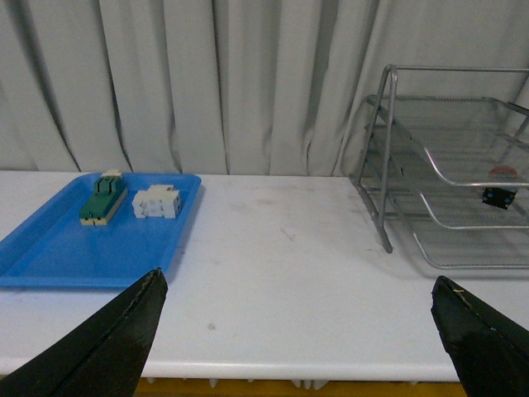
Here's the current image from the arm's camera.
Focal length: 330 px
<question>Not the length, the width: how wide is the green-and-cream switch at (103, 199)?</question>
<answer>5.6 centimeters</answer>
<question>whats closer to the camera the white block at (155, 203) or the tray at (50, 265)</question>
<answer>the tray</answer>
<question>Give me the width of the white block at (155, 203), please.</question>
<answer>8.4 centimeters</answer>
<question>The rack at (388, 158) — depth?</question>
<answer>52.5 centimeters</answer>
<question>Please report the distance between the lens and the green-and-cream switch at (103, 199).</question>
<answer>60.2 centimeters</answer>
